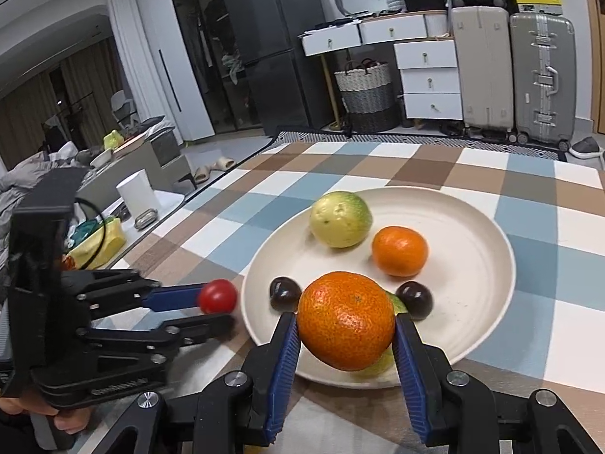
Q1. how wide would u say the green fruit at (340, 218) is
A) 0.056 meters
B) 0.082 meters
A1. A

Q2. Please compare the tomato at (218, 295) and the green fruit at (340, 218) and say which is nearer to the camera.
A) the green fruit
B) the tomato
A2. B

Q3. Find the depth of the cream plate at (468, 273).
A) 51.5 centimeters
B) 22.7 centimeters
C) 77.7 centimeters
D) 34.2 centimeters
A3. B

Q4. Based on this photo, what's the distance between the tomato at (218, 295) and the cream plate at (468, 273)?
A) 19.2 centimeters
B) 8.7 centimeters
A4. A

